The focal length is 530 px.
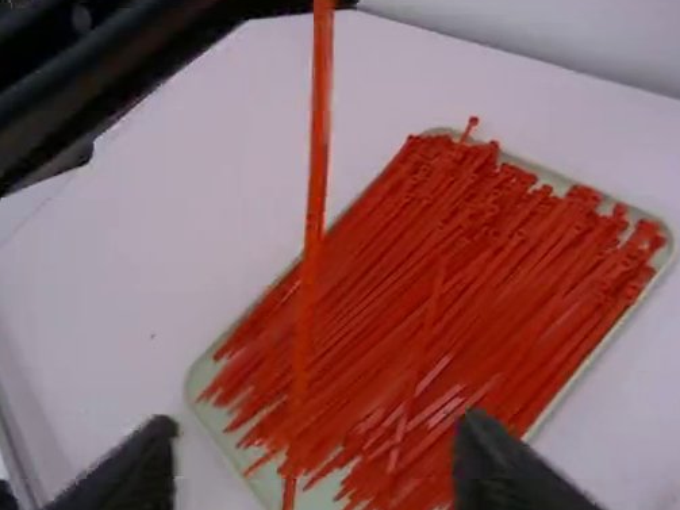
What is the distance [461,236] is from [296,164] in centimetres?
22.6

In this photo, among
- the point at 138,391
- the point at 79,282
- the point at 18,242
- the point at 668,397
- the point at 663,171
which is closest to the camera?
the point at 668,397

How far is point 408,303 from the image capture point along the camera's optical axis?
459 mm

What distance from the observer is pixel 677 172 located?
45.5 cm

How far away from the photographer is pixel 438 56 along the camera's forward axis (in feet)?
2.070

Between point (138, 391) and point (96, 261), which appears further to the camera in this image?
point (96, 261)

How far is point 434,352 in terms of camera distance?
429mm

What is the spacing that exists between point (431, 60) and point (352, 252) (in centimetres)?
27.8

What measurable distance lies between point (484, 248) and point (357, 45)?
37.2cm

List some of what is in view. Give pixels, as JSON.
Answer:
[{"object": "tie", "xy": [318, 186]}]

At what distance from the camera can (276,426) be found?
0.444m

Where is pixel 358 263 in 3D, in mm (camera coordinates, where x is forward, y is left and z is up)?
(499, -17, -7)

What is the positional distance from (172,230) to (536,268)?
0.405m

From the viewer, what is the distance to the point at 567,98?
535 millimetres

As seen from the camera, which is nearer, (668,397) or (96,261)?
(668,397)

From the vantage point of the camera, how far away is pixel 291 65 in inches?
28.28

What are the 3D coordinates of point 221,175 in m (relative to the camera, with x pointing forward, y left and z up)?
(0.646, 0.147, 0.098)

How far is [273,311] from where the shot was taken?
50.5 centimetres
